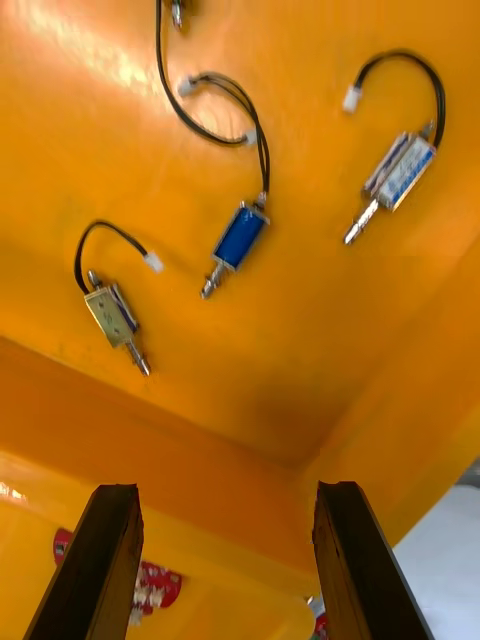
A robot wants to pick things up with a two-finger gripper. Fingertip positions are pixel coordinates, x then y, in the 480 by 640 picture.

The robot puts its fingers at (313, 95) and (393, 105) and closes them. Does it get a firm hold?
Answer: Yes

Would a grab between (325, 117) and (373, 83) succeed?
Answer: No

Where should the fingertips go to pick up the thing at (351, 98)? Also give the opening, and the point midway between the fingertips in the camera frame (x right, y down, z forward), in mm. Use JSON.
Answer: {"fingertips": [[330, 67], [385, 100]], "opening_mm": 28, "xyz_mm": [56, -98, 169]}

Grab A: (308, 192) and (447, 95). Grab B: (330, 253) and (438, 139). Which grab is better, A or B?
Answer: B

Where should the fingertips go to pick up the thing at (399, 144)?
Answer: [[345, 173], [409, 214]]

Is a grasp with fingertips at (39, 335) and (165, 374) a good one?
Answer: No

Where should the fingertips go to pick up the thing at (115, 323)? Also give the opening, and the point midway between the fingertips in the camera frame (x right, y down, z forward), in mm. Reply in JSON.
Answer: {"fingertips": [[54, 290], [180, 345]], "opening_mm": 71, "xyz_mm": [-59, 4, 207]}

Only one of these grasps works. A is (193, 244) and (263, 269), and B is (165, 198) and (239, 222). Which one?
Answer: A

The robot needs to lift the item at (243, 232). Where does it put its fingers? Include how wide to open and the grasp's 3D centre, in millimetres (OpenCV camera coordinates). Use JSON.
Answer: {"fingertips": [[195, 233], [259, 271]], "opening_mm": 37, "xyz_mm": [-1, -28, 194]}

